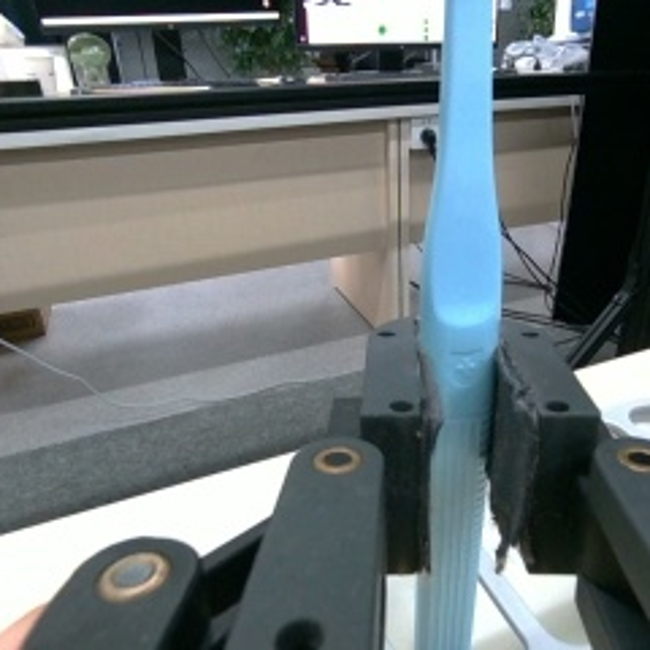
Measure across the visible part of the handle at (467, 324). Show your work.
Real size ≈ 1.2 cm
Edge pixels: (420, 324), (499, 325)
Apparent size = √((499 − 420)² + (325 − 324)²) = 79 px
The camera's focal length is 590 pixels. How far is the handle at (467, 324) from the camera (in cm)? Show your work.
Distance from the camera = focal length × real size / apparent size = 590 × 1.2 / 79 = 9.0 cm
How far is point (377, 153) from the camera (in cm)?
147.5
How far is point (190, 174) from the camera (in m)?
1.314
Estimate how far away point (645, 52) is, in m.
1.194
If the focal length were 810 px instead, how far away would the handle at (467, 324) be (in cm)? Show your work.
Distance from the camera = focal length × real size / apparent size = 810 × 1.2 / 79 = 12.3 cm
